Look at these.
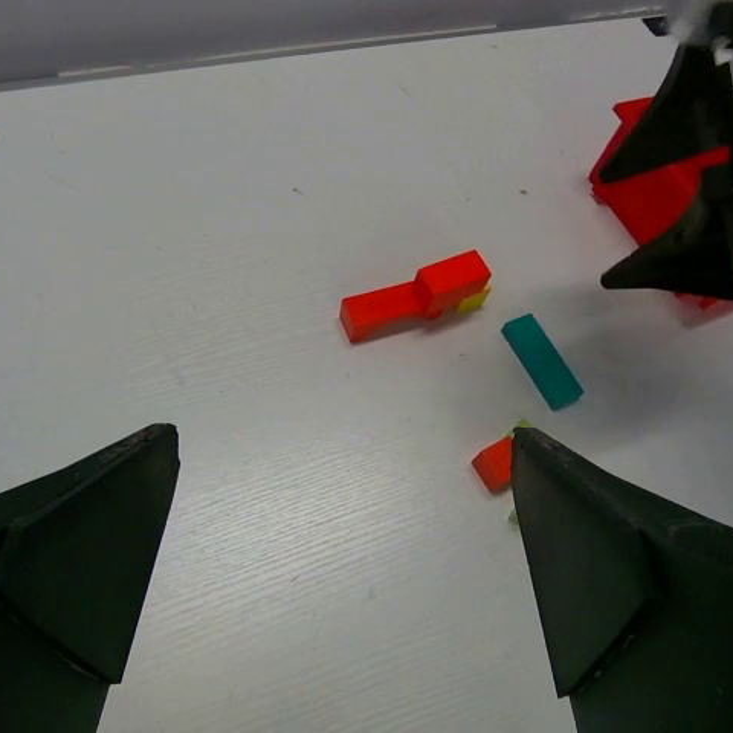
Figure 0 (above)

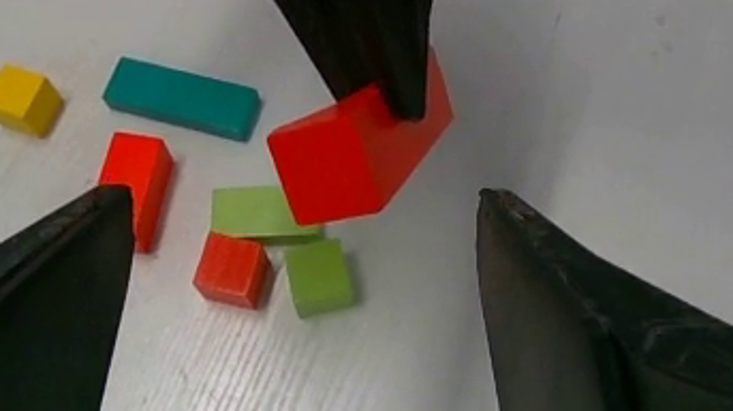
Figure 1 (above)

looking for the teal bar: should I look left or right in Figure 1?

left

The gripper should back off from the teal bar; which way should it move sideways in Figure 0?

left

